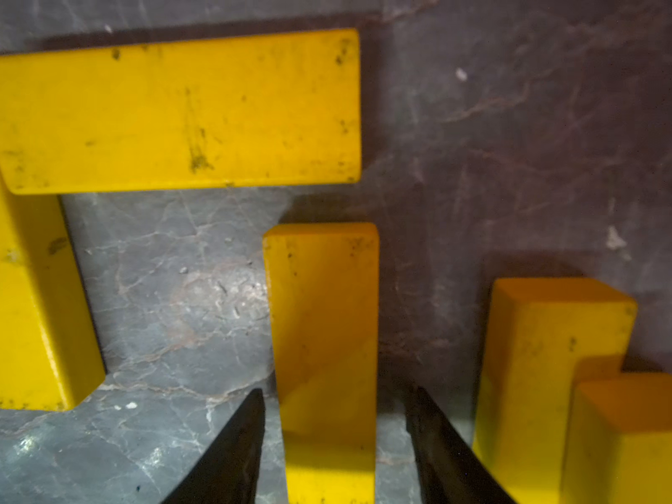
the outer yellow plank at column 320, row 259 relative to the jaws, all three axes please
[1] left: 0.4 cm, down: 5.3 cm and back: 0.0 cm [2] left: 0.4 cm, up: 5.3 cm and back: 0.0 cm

[2]

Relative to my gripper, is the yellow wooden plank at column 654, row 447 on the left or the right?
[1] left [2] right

[2]

